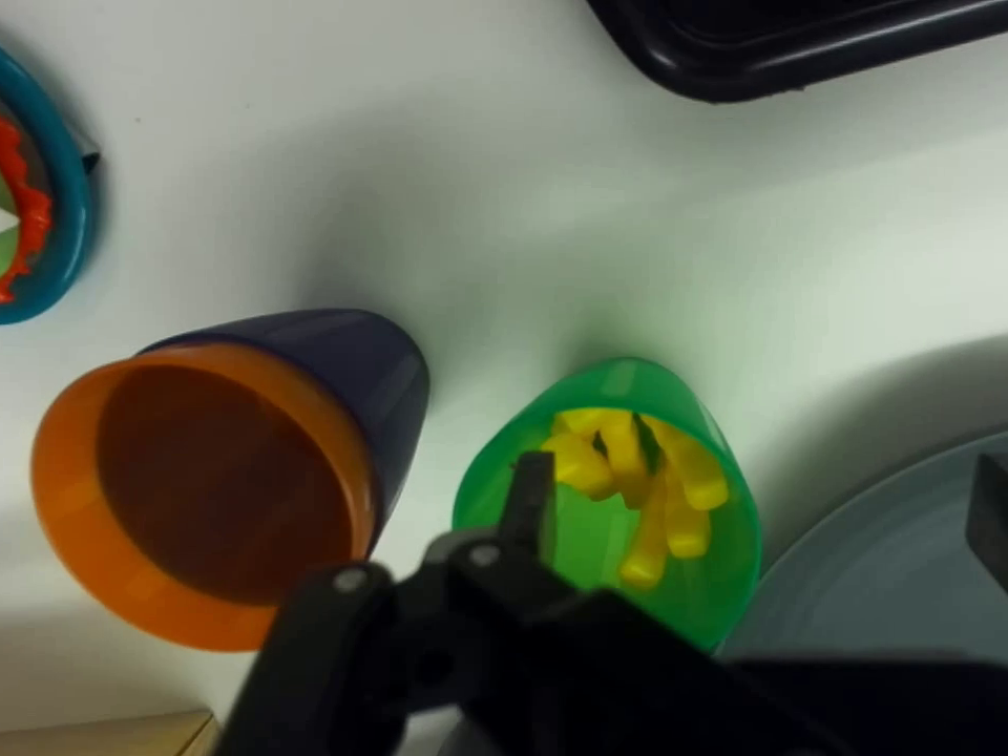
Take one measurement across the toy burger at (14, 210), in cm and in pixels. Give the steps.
Real size ~ 8.4 cm
Opposite edges: (14, 61), (14, 321)
Size in pixels = 321 - 61 = 260 px
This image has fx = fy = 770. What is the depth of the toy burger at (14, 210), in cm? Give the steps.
Depth = focal length * real size / size in pixels = 770 * 8.4 / 260 = 24.9 cm
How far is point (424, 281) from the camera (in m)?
0.256
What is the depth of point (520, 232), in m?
0.247
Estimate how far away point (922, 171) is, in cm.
22.9
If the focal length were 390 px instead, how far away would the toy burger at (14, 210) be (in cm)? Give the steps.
Depth = focal length * real size / size in pixels = 390 * 8.4 / 260 = 12.6 cm
